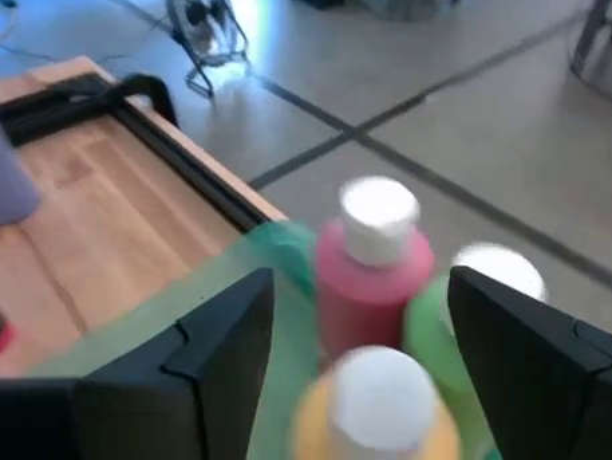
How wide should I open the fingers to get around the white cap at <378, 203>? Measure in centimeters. 2.6 centimeters
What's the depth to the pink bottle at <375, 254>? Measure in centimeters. 15.9 centimeters
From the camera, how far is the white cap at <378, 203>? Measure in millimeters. 158 millimeters
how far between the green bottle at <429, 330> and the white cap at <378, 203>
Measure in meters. 0.048 meters
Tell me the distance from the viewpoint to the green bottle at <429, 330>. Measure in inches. 5.9 inches
